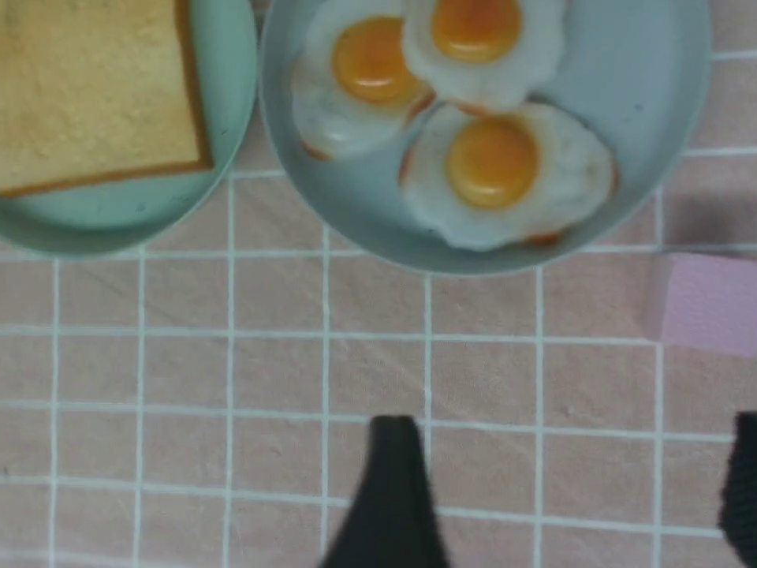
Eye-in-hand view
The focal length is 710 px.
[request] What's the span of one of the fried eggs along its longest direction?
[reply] It comes to about 8.9 cm.
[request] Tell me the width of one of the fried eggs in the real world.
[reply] The fried eggs: about 5.6 cm.
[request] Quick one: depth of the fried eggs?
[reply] 31.0 cm or so.
